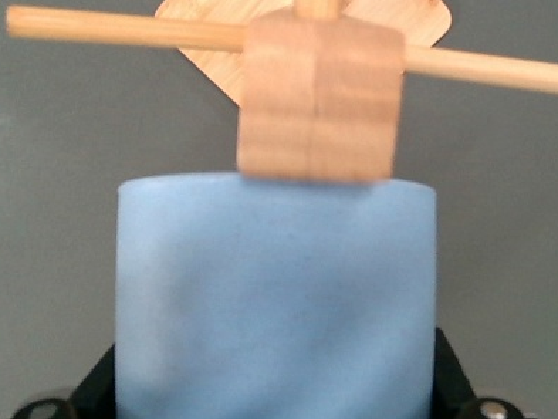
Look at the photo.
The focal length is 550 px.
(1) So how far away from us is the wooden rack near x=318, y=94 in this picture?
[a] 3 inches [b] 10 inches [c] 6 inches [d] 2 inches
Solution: [a] 3 inches
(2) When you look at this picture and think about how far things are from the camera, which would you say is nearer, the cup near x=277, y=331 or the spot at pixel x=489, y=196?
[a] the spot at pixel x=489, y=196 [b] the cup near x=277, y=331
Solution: [b] the cup near x=277, y=331
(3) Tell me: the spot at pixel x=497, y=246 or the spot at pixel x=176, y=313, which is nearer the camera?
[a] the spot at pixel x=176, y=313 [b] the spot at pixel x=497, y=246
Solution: [a] the spot at pixel x=176, y=313
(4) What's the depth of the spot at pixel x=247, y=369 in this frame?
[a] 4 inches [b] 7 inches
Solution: [a] 4 inches
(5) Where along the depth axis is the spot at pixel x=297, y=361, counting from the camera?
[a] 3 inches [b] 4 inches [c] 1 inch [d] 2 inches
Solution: [b] 4 inches
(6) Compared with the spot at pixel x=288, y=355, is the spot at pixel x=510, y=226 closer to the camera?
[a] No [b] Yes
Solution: [a] No
